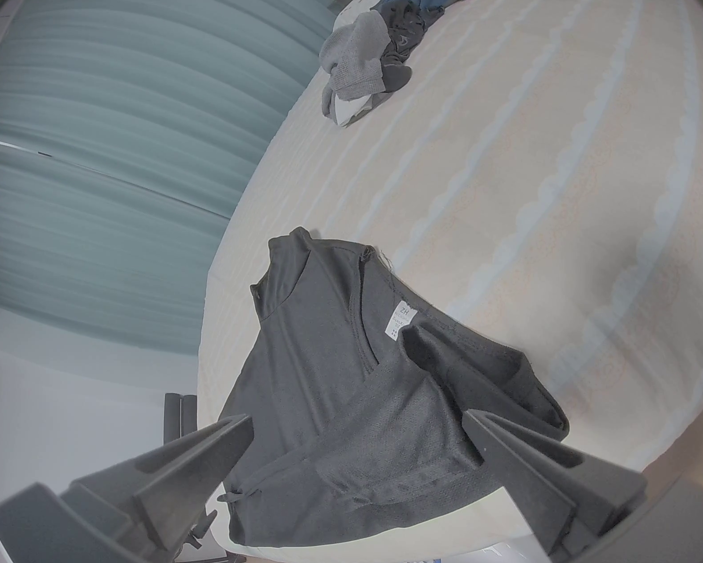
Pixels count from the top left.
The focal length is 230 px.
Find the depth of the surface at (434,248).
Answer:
18.6 centimetres.
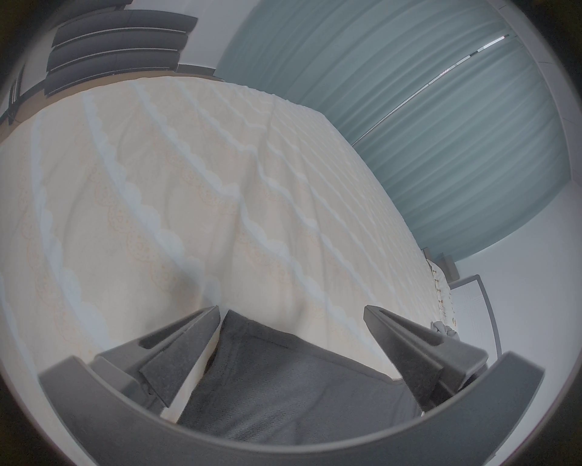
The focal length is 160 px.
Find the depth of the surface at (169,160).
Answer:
12.6 centimetres.
